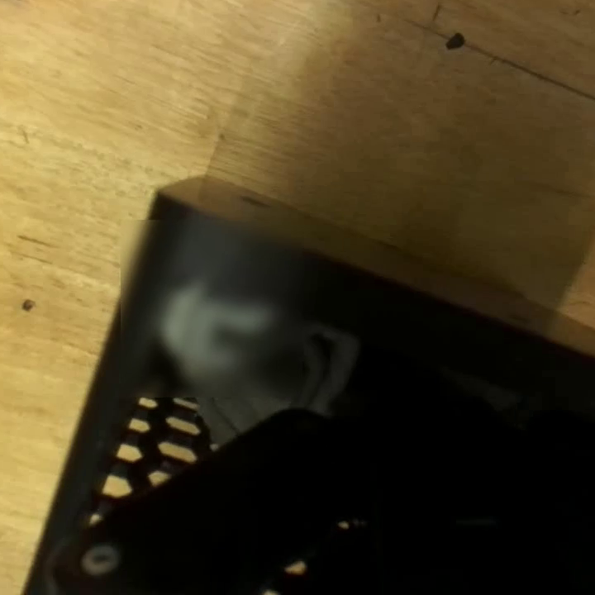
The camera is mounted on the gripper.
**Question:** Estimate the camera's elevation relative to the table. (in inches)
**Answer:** 8.8 inches

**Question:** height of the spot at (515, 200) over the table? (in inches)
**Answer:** 0.0 inches

